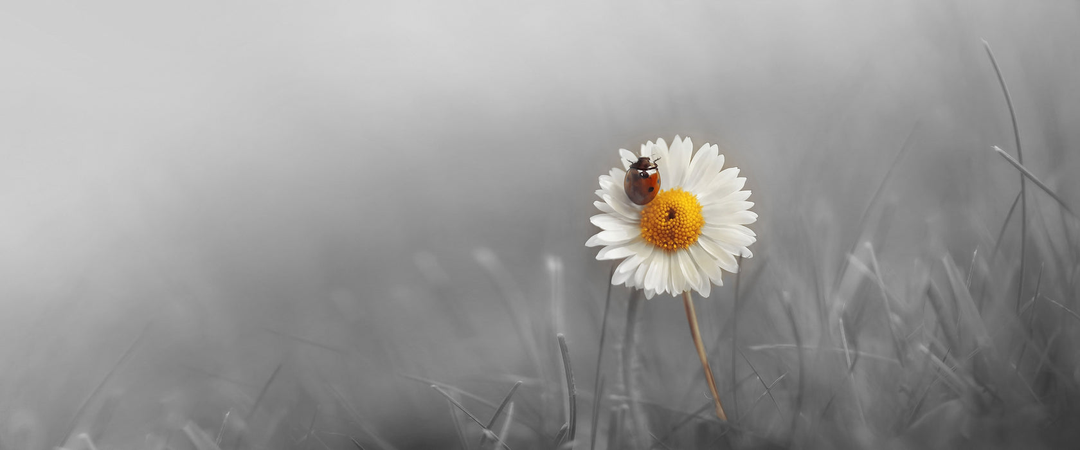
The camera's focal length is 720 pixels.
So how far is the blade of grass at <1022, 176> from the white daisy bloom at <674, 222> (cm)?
5.3

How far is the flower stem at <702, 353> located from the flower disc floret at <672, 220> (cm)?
1.8

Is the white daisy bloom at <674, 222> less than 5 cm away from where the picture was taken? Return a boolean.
False

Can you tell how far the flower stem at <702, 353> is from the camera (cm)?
9.5

